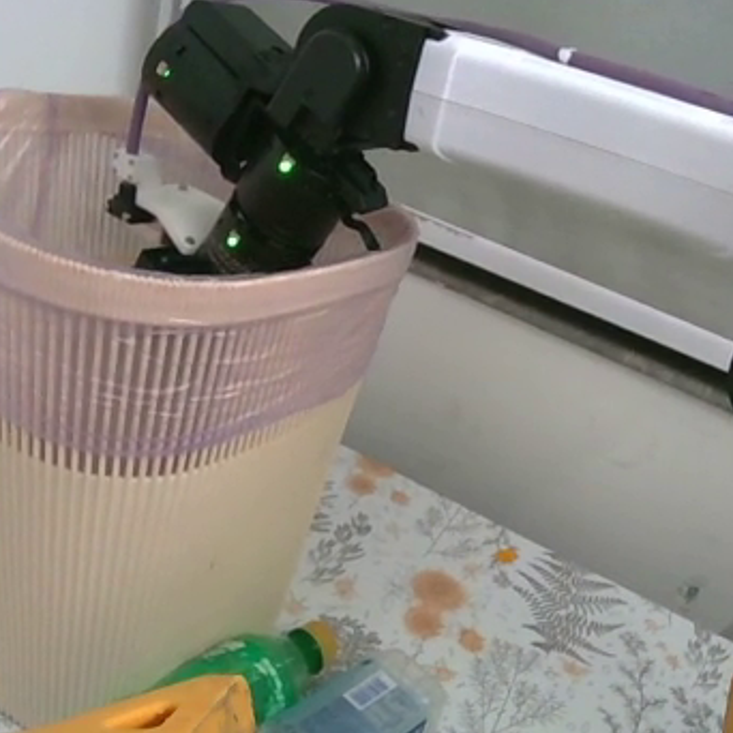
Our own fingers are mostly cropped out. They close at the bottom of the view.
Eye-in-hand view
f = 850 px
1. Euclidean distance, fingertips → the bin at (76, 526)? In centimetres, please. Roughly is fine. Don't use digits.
thirty-seven centimetres
